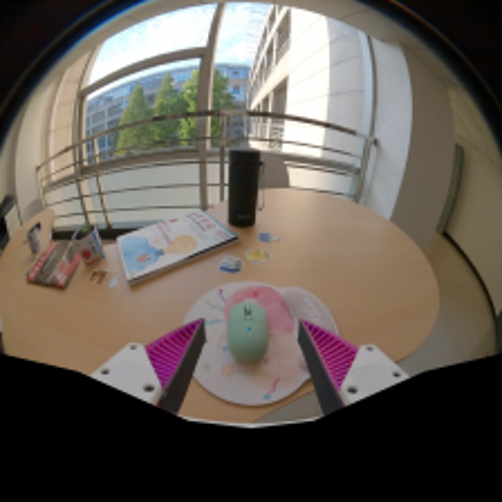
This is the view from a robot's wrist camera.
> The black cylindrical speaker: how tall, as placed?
20.1 centimetres.
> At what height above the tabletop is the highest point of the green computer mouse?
3.8 centimetres.
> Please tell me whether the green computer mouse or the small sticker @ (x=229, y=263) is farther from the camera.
The small sticker.
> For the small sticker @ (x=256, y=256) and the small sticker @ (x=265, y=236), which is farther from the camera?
The small sticker @ (x=265, y=236).
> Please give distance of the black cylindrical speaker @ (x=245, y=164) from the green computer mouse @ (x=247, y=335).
37.9 centimetres.
